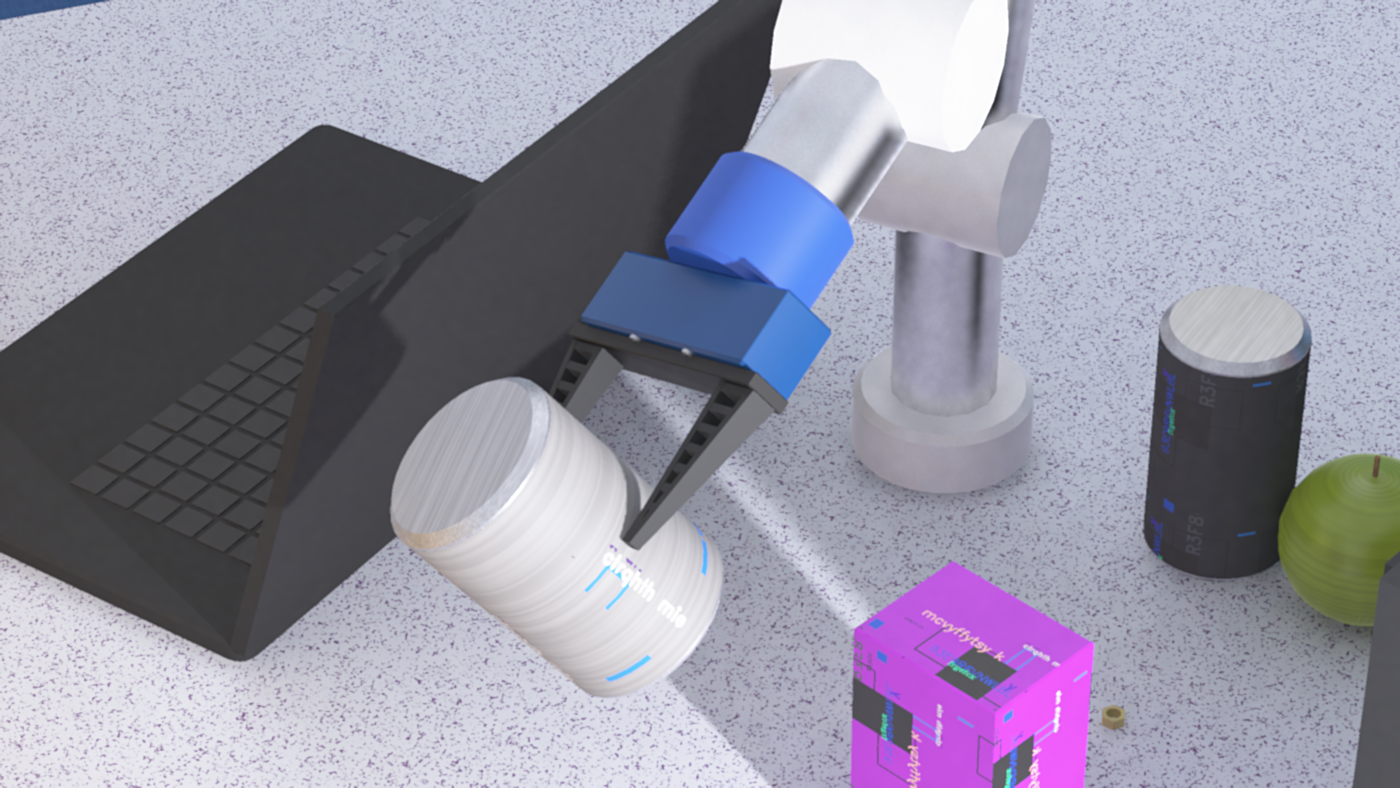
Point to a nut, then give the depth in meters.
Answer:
(1113, 713), 1.581 meters

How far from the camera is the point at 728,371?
4.343ft

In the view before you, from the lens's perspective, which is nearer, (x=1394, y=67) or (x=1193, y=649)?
(x=1193, y=649)

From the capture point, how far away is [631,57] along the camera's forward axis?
202.0 centimetres

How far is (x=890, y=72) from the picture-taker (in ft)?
4.480

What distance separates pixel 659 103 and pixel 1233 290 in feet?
0.875

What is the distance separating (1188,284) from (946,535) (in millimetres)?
238

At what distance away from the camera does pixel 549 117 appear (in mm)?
1971

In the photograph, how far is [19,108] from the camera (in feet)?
6.506

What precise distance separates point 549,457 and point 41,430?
506 millimetres

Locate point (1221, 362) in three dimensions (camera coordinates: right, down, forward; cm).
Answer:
(22.4, -1.4, 158.3)

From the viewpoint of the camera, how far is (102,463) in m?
1.710

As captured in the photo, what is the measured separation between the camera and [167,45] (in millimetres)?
2034

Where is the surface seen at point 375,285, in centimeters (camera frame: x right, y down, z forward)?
(-12.9, -4.3, 147.0)

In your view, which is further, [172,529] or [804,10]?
[172,529]

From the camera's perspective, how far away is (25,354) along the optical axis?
5.845 ft

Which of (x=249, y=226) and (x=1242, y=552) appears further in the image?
(x=249, y=226)

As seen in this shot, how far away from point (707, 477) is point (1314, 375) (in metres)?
0.549
